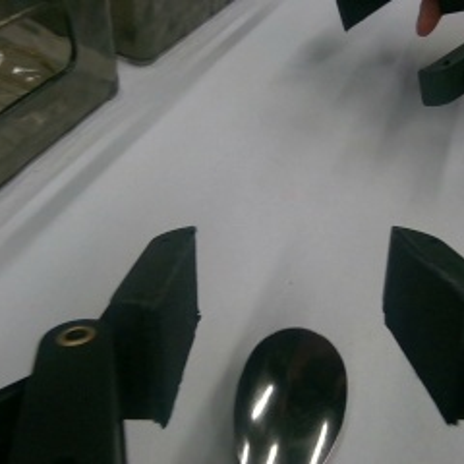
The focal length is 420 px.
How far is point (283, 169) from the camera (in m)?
0.217
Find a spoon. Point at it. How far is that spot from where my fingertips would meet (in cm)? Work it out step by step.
Where the fingertips would meet: pixel (291, 259), depth ≈ 11.4 cm
Spoon: pixel (290, 397), depth ≈ 12.8 cm
Ahead = object depth − fingertip depth = 12.8 − 11.4 = 1.4 cm
Right of the fingertips ≈ 0.1 cm
Down from the fingertips ≈ 4.3 cm
Straight-line distance = √(ahead² + right² + down²) = √(1.4² + 0.1² + 4.3²) = 4.5 cm
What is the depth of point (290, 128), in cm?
23.9
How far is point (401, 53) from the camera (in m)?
0.313
